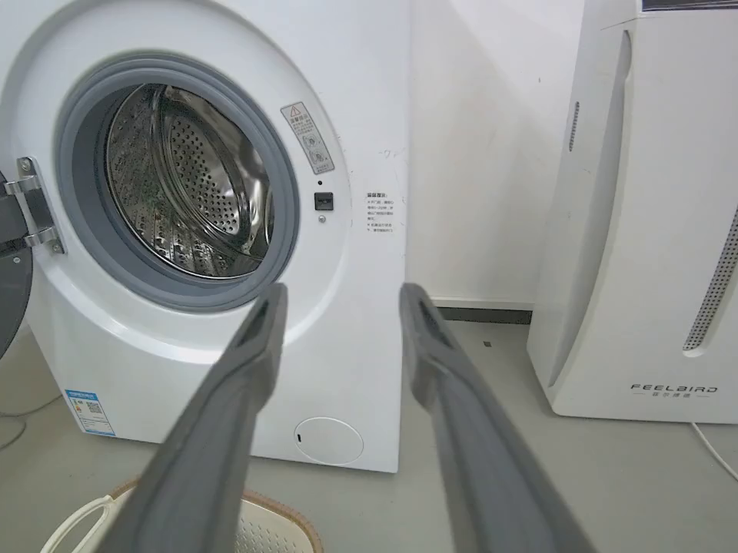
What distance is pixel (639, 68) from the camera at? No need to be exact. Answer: Roughly 478 millimetres from the viewpoint.
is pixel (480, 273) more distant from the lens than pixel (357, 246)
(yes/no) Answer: yes
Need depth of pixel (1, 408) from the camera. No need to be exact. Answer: Pixel (1, 408) sits about 768 millimetres away.
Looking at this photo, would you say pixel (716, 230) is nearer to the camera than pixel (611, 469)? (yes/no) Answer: yes
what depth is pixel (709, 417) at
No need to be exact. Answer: 718 millimetres.
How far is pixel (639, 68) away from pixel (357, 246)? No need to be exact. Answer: Approximately 413 millimetres.
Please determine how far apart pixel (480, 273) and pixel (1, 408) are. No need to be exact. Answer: Just about 1185 millimetres.
